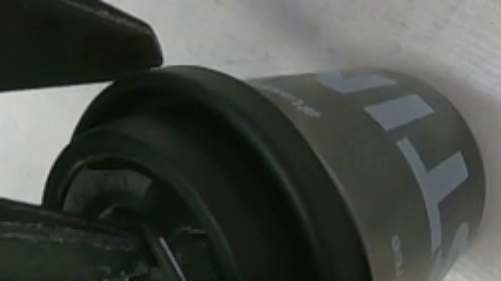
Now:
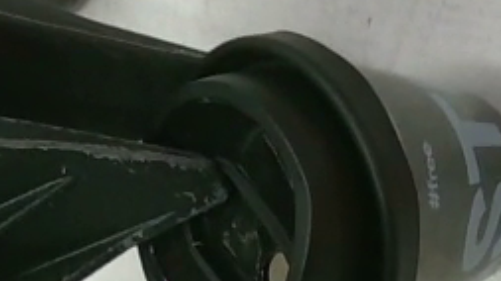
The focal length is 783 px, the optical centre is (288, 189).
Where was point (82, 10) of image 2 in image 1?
out of view
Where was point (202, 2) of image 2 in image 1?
out of view
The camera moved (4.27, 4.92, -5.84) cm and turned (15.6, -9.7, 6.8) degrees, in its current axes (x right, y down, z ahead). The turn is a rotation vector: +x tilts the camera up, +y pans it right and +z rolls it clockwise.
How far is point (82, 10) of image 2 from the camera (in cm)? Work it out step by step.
Same point in image 1: out of view, so can't triangulate
Estimated depth ≈ 40.5 cm
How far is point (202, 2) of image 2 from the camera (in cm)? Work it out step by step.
Same point in image 1: out of view, so can't triangulate
Estimated depth ≈ 34.0 cm
